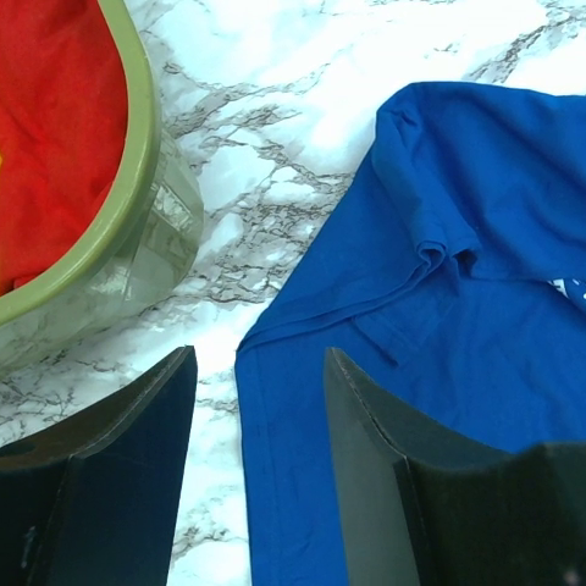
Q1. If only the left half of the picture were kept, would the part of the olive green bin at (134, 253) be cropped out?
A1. No

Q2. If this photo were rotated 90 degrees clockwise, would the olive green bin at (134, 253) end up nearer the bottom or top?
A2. Top

